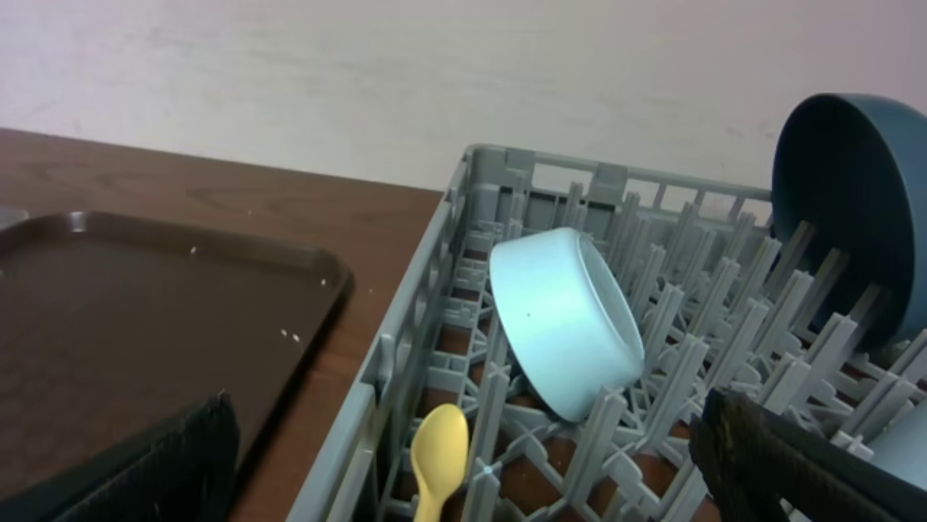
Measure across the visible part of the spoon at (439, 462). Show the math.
Real size ≈ 3.1 cm
Edge pixels: (410, 462), (467, 462)
Apparent size = 467 − 410 = 57 px
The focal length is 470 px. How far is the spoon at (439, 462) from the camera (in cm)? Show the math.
Distance from the camera = focal length × real size ÷ apparent size = 470 × 3.1 ÷ 57 = 25.6 cm
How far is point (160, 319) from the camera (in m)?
0.35
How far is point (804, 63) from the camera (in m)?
0.51
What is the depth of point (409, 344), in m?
0.26
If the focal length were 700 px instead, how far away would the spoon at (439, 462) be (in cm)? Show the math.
Distance from the camera = focal length × real size ÷ apparent size = 700 × 3.1 ÷ 57 = 38.1 cm
